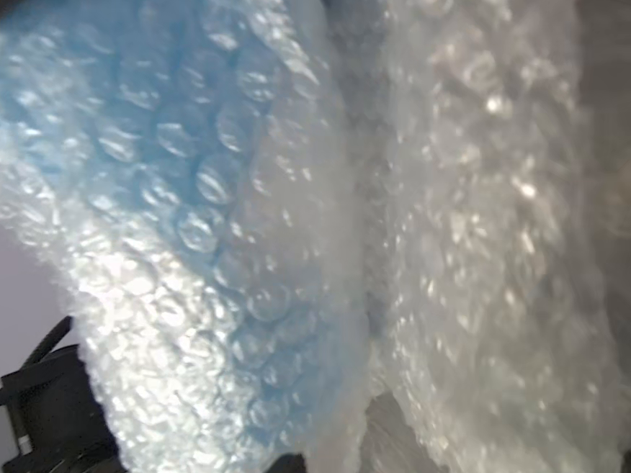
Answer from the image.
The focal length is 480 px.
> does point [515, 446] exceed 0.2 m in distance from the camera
No
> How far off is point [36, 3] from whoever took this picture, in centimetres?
That's 10.0 cm.
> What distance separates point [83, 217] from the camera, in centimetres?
Around 11.8 cm.
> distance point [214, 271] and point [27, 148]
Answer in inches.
Roughly 1.6 in.
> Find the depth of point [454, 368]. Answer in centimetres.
Point [454, 368] sits about 13.0 cm away.
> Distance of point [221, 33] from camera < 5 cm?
No
